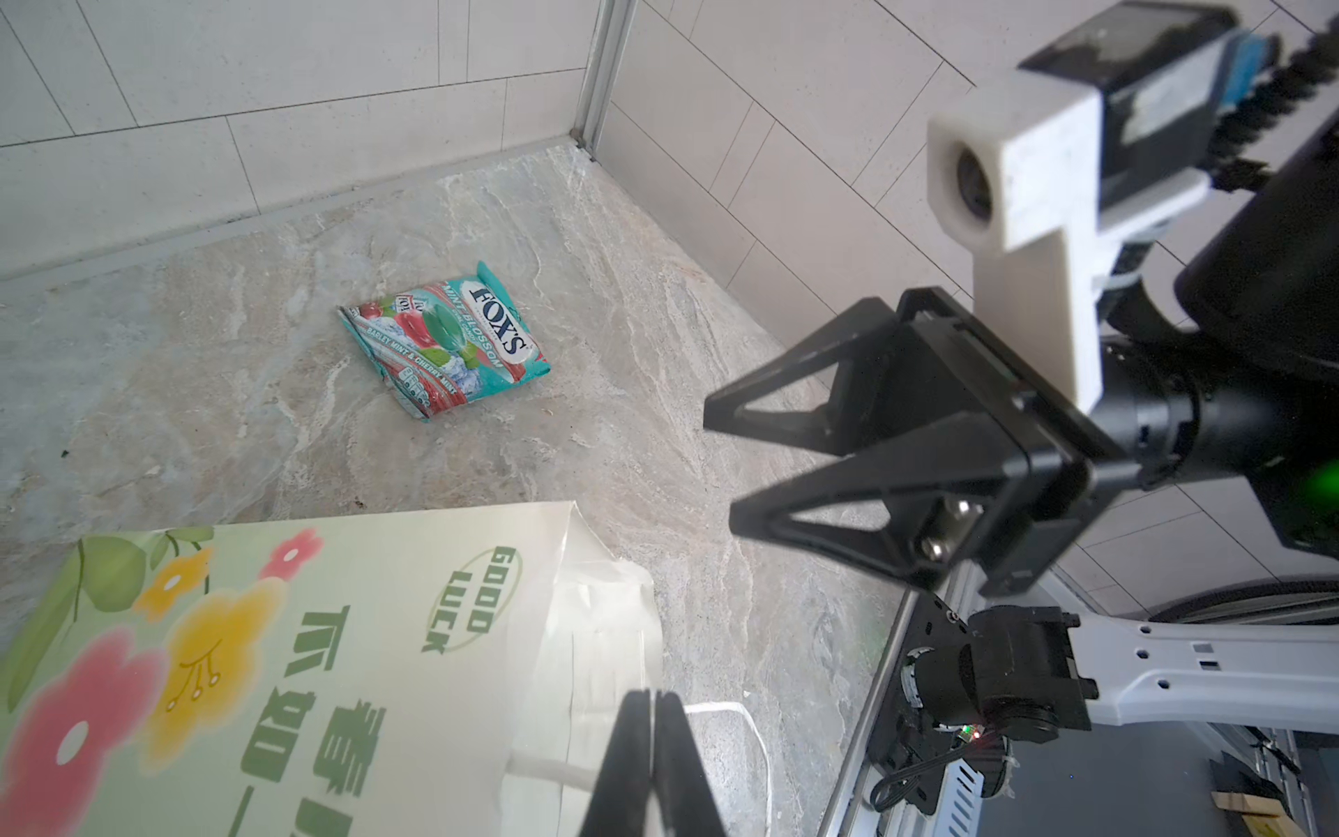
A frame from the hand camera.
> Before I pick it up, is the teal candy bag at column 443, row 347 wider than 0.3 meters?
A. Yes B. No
B.
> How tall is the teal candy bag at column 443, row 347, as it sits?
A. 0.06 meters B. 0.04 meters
B.
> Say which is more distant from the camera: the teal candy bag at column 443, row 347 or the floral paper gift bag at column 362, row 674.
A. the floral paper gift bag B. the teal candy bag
B.
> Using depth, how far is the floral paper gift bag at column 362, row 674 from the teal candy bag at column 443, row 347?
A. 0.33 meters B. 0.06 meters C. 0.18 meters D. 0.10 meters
A.
